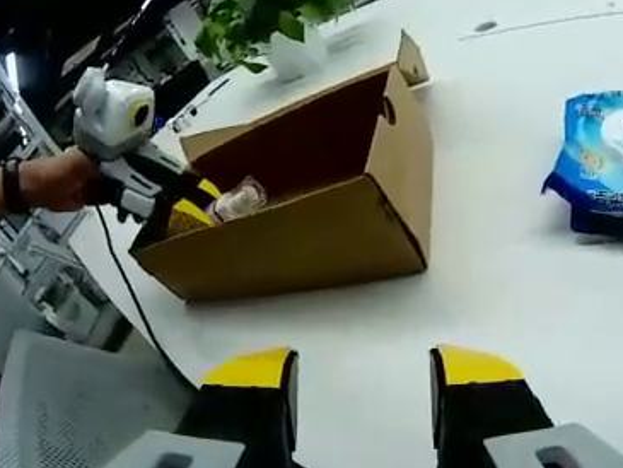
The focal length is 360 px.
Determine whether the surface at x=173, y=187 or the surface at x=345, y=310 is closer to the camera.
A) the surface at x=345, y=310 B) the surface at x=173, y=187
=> A
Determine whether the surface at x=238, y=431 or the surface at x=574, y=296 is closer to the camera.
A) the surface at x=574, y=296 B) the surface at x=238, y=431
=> B
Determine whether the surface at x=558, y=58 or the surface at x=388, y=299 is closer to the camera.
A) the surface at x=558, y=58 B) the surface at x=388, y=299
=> B
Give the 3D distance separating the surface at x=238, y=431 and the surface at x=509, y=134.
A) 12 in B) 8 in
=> A
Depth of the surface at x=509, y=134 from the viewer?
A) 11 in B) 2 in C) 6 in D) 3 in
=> A
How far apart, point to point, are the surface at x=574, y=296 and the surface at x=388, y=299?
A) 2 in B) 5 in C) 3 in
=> B
